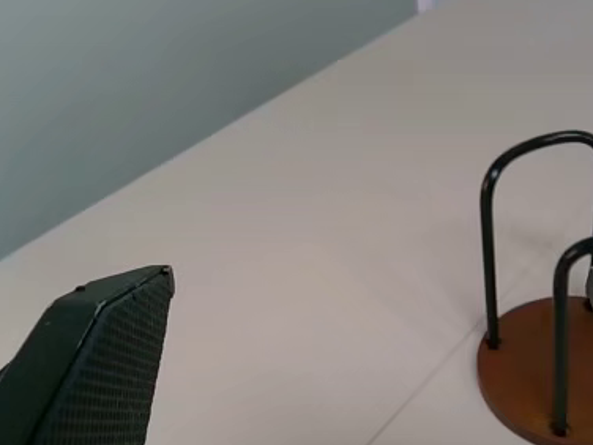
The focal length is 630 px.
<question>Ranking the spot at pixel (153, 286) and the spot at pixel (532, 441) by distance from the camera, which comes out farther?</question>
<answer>spot at pixel (532, 441)</answer>
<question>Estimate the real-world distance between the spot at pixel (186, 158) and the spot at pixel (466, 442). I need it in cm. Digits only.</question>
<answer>45.4</answer>
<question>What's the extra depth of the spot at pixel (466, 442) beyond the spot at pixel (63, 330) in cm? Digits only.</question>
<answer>23.1</answer>
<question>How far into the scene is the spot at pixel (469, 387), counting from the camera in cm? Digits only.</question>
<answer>33.2</answer>
